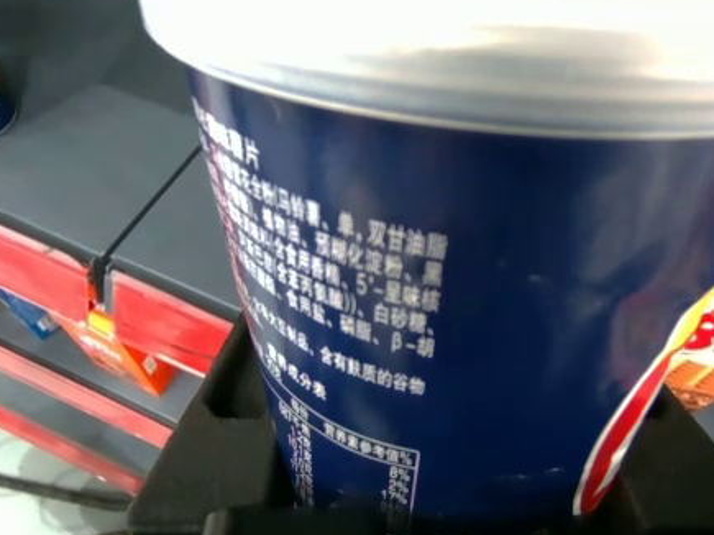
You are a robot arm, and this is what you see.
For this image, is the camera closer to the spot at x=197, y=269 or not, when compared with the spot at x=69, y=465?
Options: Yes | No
Yes
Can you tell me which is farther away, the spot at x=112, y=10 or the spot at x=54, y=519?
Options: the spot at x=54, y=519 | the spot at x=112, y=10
the spot at x=54, y=519
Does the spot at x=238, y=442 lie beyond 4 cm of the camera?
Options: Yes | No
Yes
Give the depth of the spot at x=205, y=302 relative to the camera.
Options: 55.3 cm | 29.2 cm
29.2 cm
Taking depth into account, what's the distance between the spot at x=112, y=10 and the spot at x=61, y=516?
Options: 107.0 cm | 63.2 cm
107.0 cm
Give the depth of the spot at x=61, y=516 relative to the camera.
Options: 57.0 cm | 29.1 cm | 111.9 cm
111.9 cm
